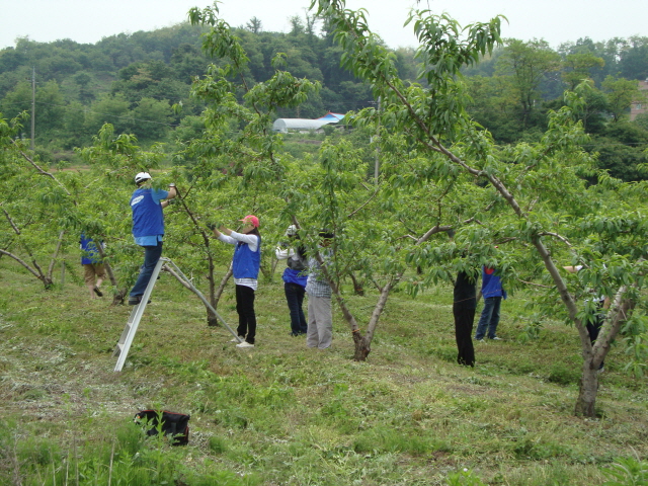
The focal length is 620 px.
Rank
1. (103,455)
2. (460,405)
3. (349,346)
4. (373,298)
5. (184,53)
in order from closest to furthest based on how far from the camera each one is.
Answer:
(103,455) < (460,405) < (349,346) < (373,298) < (184,53)

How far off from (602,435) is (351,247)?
347 cm

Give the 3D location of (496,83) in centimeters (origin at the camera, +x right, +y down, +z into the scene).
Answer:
(1471, -1359, 5303)

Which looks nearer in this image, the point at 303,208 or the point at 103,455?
the point at 103,455

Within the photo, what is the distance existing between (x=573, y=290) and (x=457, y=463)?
208 centimetres

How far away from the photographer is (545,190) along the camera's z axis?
8.98 meters

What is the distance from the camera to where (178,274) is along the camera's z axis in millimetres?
8820

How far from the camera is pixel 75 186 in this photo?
11.3 meters

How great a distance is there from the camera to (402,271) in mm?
7223

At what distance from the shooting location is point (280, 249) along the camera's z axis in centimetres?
884

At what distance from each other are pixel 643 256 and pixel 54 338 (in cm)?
725

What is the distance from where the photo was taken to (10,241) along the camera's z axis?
40.4 feet

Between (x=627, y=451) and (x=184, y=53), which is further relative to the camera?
(x=184, y=53)

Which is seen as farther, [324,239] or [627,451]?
[324,239]

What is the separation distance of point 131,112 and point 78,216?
44926 millimetres

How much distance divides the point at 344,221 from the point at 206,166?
218 cm

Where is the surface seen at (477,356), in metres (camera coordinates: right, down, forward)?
(2.40, 1.78, 9.74)

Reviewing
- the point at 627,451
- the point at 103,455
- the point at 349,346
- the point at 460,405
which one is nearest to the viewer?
the point at 103,455

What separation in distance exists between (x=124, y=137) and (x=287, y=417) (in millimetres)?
4159

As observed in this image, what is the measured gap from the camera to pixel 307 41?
79.1m

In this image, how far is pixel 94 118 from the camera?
49688 millimetres

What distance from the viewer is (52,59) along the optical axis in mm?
79938

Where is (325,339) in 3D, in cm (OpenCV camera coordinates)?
(2, 137, 885)
